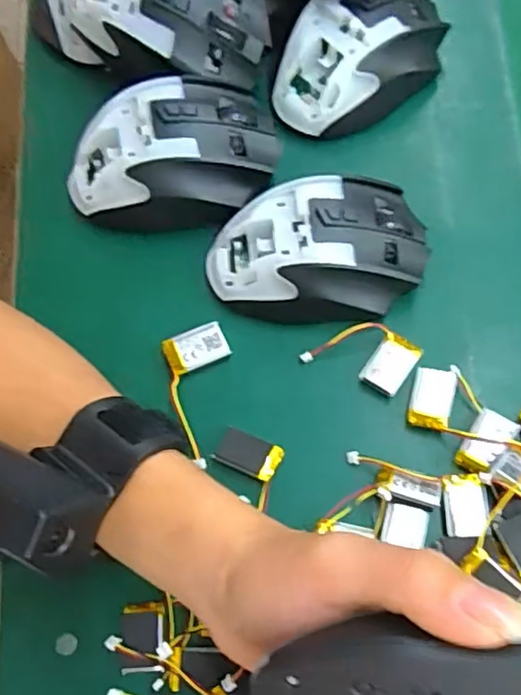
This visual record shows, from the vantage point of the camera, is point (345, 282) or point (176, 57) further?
point (176, 57)

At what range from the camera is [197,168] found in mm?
351

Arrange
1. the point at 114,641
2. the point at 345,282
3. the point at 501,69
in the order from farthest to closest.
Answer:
the point at 501,69
the point at 345,282
the point at 114,641

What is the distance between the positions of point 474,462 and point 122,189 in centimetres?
23.8

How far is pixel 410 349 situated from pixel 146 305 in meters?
0.153

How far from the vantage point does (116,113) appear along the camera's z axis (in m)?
0.372

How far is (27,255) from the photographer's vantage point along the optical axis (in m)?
0.407

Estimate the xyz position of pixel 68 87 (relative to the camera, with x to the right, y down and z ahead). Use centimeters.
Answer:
(-11.4, -15.2, 44.4)

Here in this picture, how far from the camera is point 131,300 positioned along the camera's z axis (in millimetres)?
372

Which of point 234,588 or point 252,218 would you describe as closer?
point 234,588

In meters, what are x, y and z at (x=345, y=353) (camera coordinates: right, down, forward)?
(0.049, 0.006, 0.328)

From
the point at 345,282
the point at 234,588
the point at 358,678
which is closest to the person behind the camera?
the point at 358,678

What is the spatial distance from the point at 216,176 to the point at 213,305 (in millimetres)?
66

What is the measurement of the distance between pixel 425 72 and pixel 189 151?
15.7 centimetres

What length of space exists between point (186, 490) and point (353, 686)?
0.100 metres

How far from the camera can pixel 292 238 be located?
328 millimetres

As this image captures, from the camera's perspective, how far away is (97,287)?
38.8 cm

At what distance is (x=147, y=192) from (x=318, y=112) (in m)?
0.114

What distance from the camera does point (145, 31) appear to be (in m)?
0.386

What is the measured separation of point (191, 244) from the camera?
1.222 feet

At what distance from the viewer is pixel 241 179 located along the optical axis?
0.357 metres

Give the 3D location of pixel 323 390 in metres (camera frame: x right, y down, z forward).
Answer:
(0.036, 0.026, 0.322)

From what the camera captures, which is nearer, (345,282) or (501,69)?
(345,282)
